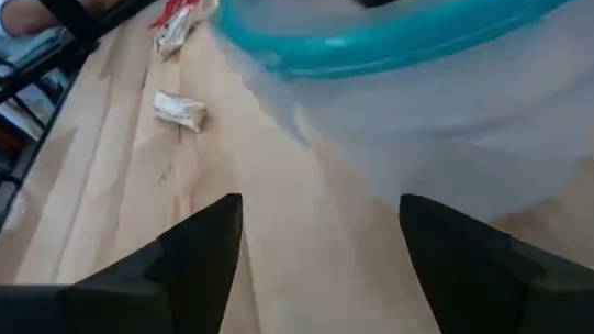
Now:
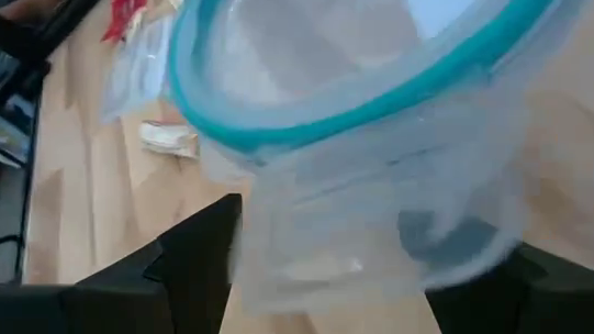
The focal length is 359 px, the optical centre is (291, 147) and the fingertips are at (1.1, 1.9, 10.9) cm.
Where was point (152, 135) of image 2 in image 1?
[163, 103]
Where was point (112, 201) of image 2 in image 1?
[111, 157]
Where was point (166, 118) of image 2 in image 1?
[181, 90]
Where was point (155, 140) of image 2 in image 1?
[165, 107]
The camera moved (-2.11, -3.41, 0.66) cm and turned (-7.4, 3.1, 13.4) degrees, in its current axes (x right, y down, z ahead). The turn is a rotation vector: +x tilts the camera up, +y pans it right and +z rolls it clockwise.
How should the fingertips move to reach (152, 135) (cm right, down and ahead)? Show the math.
In image 1: (163, 103)
Lens distortion: small
Corrected for the turn = (163, 103) rotated by (7.4, -3.1, -13.4) degrees = (125, 89)
Shift in y = 89 - 135 = -46 px
Pixels from centre = 89 - 147 = -58 px
Depth = (focal length · move down - pixels from centre · move ahead) / shift = (359 · (-3.41) - (-58) · 0.66) / (-46) = (-1224.19 - (-38.28)) / (-46) = -1185.91 / (-46) = 25.8 cm
Right of the camera = (x - centre x) · depth / focal length = (152 - 291) · 25.8 / 359 = -10.0 cm
Down from the camera = (y - centre y) · depth / focal length = (135 - 147) · 25.8 / 359 = -0.9 cm
From the fingertips = (right, down, depth) - fingertips = (-10.0, -0.9, 25.8) - (1.1, 1.9, 10.9) = (-11.1, -2.8, 14.9) cm
Between the fingers? no
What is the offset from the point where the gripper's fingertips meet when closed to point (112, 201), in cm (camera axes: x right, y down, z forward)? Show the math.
In image 1: (111, 157)
Lens distortion: small
Corrected for the turn = (111, 157) rotated by (7.4, -3.1, -13.4) degrees = (89, 156)
Shift in y = 156 - 201 = -45 px
Pixels from centre = 156 - 147 = 9 px
Depth = (focal length · move down - pixels from centre · move ahead) / shift = (359 · (-3.41) - 9 · 0.66) / (-45) = (-1224.19 - 5.94) / (-45) = -1230.13 / (-45) = 27.3 cm
Right of the camera = (x - centre x) · depth / focal length = (112 - 291) · 27.3 / 359 = -13.6 cm
Down from the camera = (y - centre y) · depth / focal length = (201 - 147) · 27.3 / 359 = 4.1 cm
From the fingertips = (right, down, depth) - fingertips = (-13.6, 4.1, 27.3) - (1.1, 1.9, 10.9) = (-14.7, 2.2, 16.4) cm
Between the fingers? no
